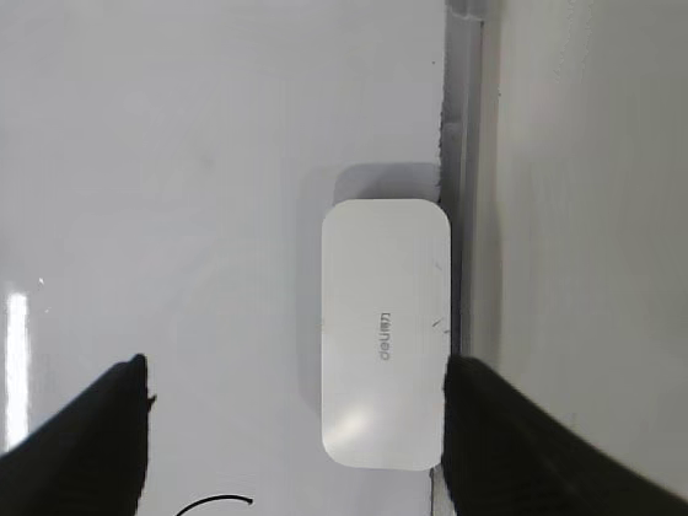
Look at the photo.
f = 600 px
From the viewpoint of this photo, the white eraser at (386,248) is 29 centimeters away.
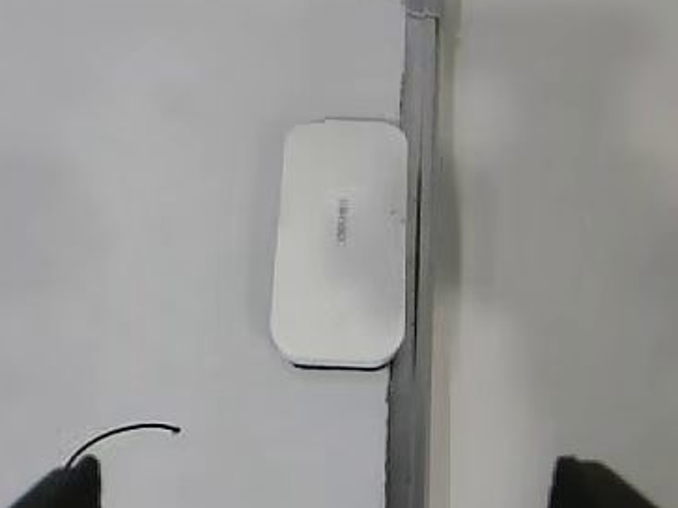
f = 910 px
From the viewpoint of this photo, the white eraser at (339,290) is 42 centimeters away.
